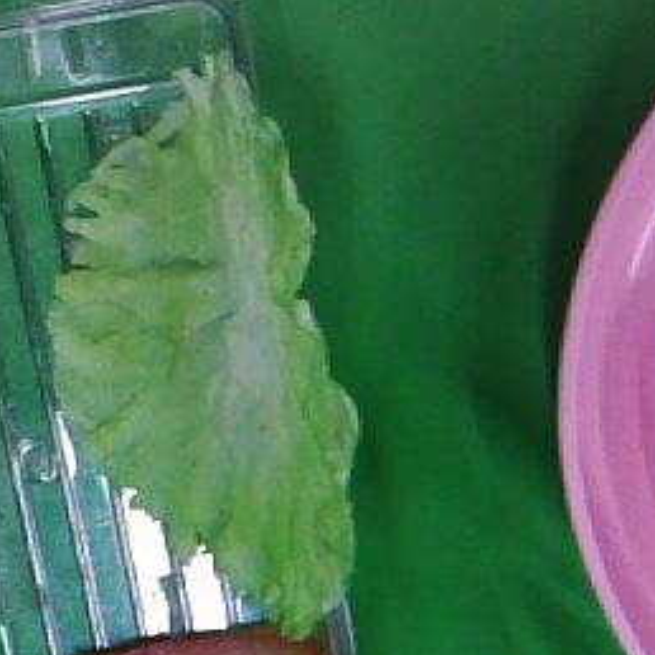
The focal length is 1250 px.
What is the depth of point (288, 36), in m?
0.281
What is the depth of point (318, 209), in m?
0.286
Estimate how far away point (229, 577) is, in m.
0.290
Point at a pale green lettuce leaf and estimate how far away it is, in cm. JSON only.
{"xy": [201, 399], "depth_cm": 28.1}
